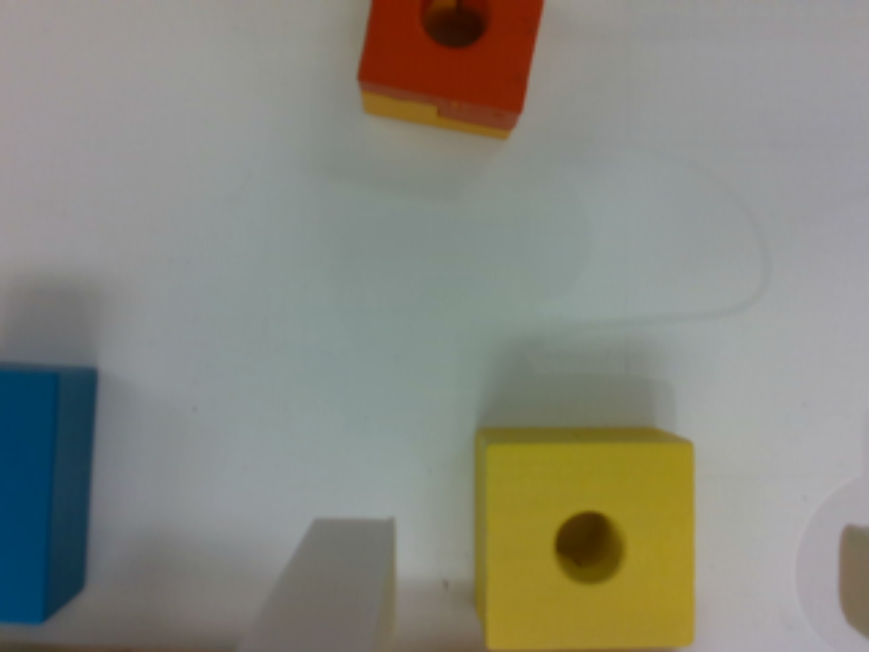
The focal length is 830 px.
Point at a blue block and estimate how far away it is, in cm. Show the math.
Location: (47, 400)
Endpoints: (48, 368), (48, 618)
Span in pixels = 618 - 368 = 250 px
Physical span ≈ 6.0 cm
Distance from the camera = focal length · physical span / span in pixels = 830 · 6.0 / 250 = 19.9 cm
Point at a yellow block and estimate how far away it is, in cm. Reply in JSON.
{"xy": [587, 509], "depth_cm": 20.1}
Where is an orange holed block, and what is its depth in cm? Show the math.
Location: (457, 58)
Endpoints: (368, 37), (528, 68)
Span in pixels = √((528 - 368)² + (68 - 37)²) = 163 px
Physical span ≈ 3.9 cm
Distance from the camera = focal length · physical span / span in pixels = 830 · 3.9 / 163 = 19.9 cm
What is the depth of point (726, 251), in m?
0.23
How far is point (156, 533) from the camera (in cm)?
22.7
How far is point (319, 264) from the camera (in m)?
0.23
